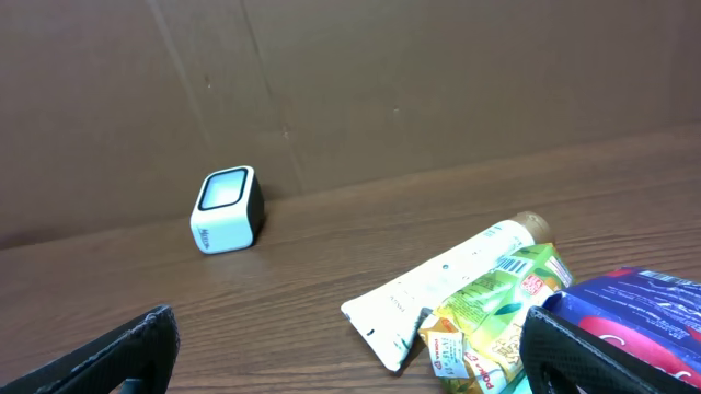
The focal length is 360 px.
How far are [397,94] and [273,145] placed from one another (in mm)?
228

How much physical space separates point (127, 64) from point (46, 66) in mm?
147

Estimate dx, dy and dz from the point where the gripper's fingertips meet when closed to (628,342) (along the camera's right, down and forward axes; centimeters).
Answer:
(13.9, 3.8, 7.9)

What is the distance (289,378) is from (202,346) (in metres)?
0.116

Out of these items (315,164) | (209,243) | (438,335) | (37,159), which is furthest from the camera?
(37,159)

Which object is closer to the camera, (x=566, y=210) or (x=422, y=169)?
(x=566, y=210)

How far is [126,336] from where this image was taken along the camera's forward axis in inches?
2.93

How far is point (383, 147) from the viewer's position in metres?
0.605

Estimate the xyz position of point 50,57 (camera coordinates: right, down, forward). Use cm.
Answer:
(-49.4, -23.0, 58.7)

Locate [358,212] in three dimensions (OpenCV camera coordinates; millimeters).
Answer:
(18, 27, 542)

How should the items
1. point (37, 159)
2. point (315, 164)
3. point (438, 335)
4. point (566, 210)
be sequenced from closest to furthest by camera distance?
point (438, 335), point (566, 210), point (315, 164), point (37, 159)

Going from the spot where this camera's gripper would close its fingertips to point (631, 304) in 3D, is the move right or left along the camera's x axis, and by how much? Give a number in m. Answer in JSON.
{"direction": "right", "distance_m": 0.158}

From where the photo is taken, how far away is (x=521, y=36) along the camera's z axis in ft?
1.682

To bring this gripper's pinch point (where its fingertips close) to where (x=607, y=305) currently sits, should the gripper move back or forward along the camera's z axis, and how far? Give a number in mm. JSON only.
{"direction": "forward", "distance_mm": 99}

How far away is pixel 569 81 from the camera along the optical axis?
0.533m

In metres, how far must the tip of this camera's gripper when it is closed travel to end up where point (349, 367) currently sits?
0.233

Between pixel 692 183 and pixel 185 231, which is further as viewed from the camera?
pixel 185 231

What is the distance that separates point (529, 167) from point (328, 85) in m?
0.337

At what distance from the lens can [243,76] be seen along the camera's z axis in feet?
1.877

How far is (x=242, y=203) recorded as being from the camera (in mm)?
512

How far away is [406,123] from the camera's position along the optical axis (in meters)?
0.583

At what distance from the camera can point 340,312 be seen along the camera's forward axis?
360 mm

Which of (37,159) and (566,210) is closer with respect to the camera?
(566,210)

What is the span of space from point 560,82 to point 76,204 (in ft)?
3.007

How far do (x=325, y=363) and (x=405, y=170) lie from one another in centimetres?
38.5

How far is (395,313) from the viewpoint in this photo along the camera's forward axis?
0.298 metres

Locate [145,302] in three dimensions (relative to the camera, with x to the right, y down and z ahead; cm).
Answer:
(-26.3, 14.0, 45.9)
